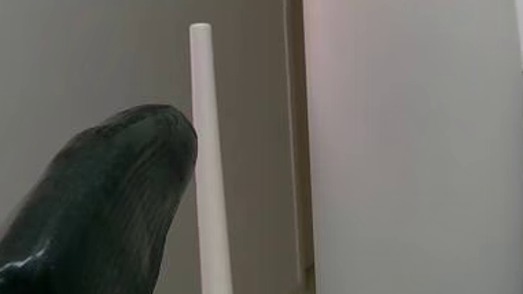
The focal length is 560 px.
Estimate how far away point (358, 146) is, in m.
0.083
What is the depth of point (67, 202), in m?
0.064
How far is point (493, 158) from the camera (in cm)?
8.2
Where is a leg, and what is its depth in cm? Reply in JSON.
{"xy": [412, 88], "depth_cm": 8.1}
